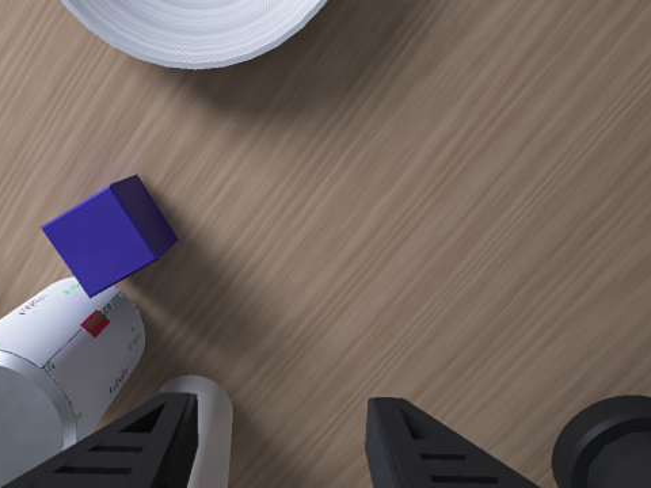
Seen from the hand camera, aiming at the point at (149, 15) calls for a shift up.
Compared with the fingertips, the cube located at (110, 235) sits off to the side by 3.6 inches to the left.
In camera coordinates, the can located at (29, 384) has a depth of 8.9 inches.
To aim the arm at the point at (339, 67), jog it 1.1 inches to the right and 3.0 inches up.
Relative to the end effector, the can located at (29, 384) falls on the left.
To reach the point at (149, 15), the hand has to go left.
From the fingertips, the distance to the point at (296, 350) comes to 9.8 inches.
The camera sees the point at (149, 15) at a depth of 11.0 inches.
